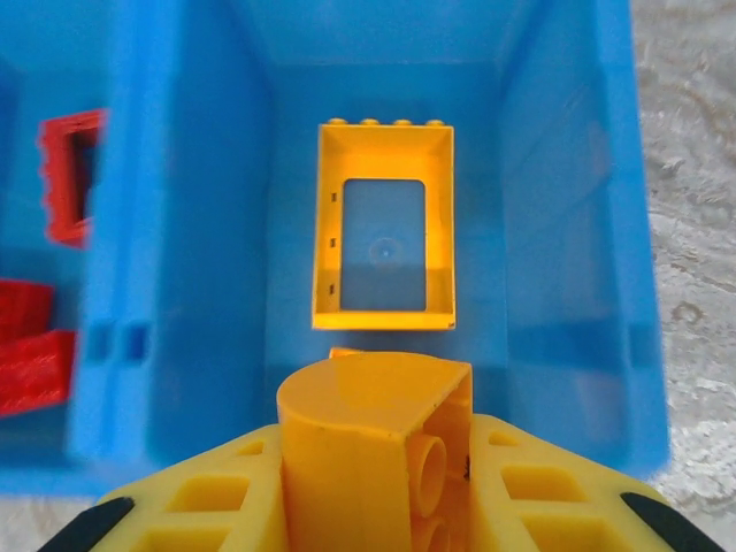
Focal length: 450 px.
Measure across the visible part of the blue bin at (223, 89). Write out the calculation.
True size ≈ 16.3 cm
Edge pixels: (89, 246), (650, 246)
Size in the image = 650 − 89 = 561 px
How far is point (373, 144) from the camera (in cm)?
22.2
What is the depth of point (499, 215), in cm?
23.7
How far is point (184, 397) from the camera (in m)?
0.145
